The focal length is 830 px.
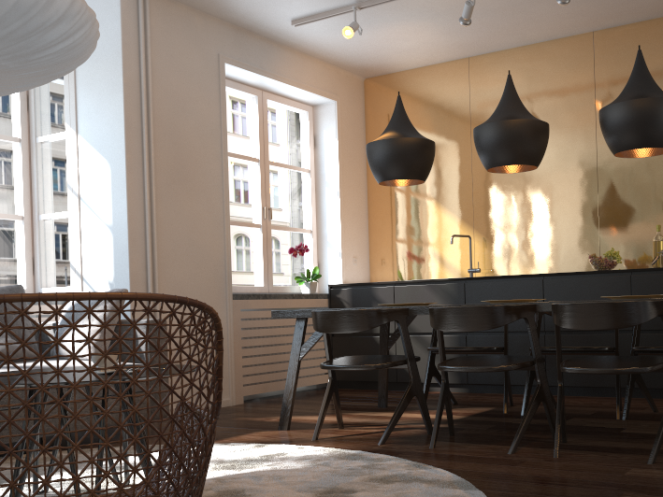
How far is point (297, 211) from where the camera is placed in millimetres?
54343

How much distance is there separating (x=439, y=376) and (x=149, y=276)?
201cm

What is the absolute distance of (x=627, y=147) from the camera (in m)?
4.04

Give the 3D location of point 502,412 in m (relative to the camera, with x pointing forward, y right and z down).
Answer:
(5.04, 1.06, 1.02)

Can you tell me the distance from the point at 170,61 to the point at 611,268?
133 inches

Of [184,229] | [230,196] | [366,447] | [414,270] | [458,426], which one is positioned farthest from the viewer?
[230,196]

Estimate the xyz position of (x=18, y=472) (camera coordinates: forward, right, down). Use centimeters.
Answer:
(287, -109, 78)

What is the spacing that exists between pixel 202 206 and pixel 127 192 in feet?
2.19

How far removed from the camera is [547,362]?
5.88 metres

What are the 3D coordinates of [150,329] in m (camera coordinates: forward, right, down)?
(4.63, -1.01, 0.45)

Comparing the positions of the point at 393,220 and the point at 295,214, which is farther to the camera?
the point at 295,214

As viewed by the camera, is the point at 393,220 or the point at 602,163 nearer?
the point at 602,163

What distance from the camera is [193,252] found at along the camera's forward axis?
576 cm

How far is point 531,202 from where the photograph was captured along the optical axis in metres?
6.75

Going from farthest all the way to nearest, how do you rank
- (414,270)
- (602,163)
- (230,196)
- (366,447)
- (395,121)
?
(230,196), (414,270), (602,163), (395,121), (366,447)

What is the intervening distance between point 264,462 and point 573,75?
4.42 meters

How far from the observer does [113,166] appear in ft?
17.7

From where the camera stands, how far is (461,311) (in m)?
3.72

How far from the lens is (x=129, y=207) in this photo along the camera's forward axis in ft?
17.5

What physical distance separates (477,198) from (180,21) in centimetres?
279

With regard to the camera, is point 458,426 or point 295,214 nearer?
point 458,426

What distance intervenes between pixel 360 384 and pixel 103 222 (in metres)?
2.56

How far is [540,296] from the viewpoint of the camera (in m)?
5.94
